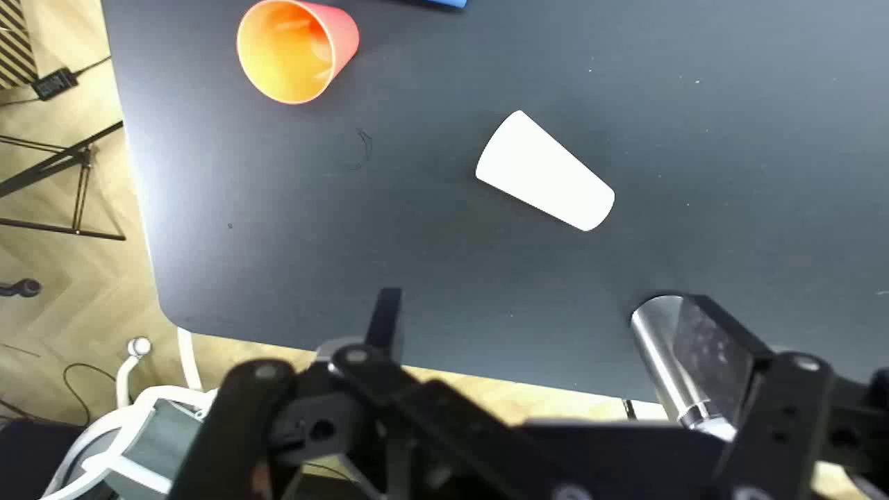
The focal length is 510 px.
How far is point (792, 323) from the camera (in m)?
0.716
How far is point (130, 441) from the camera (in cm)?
126.3
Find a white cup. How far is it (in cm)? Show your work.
Position in the image: (545, 172)
Edge pixels: (491, 137), (597, 226)
Apparent size = √((597 − 491)² + (226 − 137)²) = 138 px
Actual size ≈ 16.8 cm
Distance = focal length × actual size ÷ apparent size = 510 × 16.8 ÷ 138 = 62.1 cm
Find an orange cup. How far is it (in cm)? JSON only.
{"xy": [340, 31], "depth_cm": 51.1}
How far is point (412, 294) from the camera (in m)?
0.754
